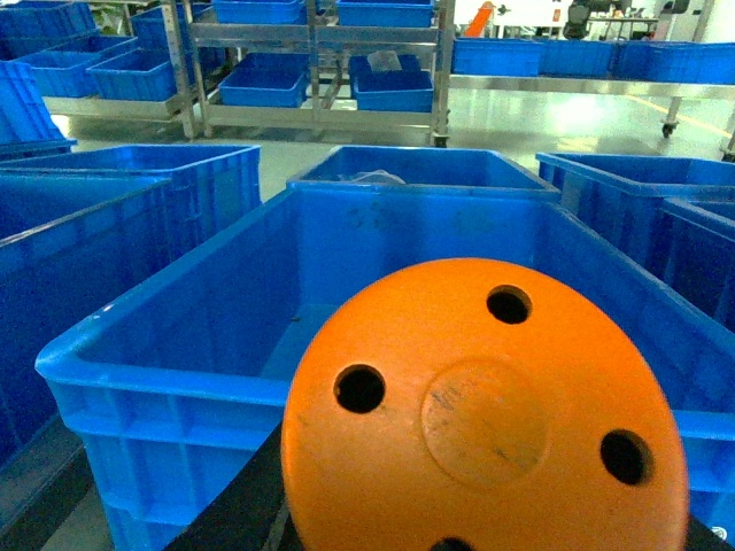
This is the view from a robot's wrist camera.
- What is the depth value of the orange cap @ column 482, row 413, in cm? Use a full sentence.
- Seen from the camera, the orange cap @ column 482, row 413 lies at a depth of 6.6 cm.
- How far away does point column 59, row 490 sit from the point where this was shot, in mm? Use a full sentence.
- Point column 59, row 490 lies at roughly 316 mm from the camera.
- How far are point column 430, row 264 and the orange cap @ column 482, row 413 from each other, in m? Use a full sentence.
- Going straight from point column 430, row 264 to the orange cap @ column 482, row 413 covers 0.029 m.
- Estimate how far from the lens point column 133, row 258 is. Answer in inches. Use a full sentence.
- Looking through the camera, point column 133, row 258 is about 20.3 in away.
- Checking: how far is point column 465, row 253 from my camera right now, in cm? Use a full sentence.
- The distance between the lens and point column 465, row 253 is 56.9 cm.
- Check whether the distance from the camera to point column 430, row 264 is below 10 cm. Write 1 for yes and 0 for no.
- 1
